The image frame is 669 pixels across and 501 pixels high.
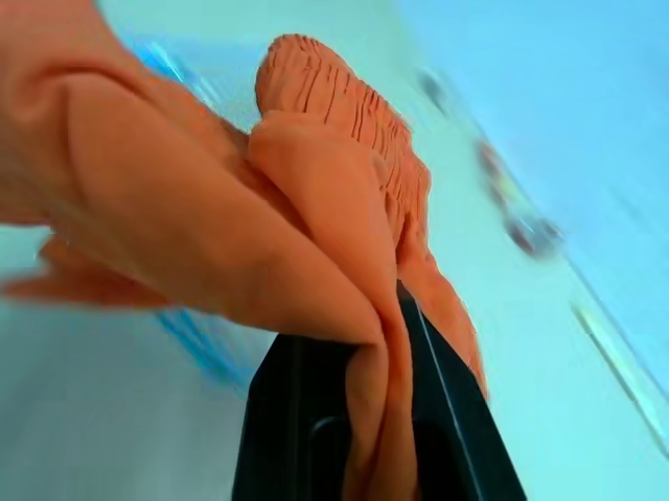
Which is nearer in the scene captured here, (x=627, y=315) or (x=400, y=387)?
(x=400, y=387)

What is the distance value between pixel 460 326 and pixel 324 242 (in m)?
0.080

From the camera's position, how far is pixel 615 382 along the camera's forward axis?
0.462 metres

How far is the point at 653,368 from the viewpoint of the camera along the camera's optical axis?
1.687 ft

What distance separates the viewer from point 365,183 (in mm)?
70

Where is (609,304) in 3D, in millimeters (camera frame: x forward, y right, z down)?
(553, 387, 74)

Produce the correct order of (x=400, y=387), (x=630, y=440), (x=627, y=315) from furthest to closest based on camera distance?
1. (x=627, y=315)
2. (x=630, y=440)
3. (x=400, y=387)

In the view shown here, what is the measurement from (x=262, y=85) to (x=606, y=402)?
498 millimetres

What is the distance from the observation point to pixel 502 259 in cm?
49.3

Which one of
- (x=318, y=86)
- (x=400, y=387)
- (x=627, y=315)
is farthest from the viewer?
(x=627, y=315)

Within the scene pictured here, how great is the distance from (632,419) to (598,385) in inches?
1.90

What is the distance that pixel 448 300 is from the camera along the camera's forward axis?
0.128m

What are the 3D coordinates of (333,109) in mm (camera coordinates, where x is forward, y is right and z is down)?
(113, 2, -39)

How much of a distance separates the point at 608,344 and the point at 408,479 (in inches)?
22.12

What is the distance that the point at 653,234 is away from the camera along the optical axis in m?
0.534

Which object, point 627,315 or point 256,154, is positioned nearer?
point 256,154

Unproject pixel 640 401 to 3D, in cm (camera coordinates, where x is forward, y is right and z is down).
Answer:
(46.3, 35.9, 17.4)

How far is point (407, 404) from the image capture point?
2.33 inches

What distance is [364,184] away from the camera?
69mm

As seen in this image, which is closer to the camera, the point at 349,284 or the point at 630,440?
the point at 349,284

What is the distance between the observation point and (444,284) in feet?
0.431

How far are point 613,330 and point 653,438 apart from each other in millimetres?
135

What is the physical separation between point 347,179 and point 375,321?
0.077 feet
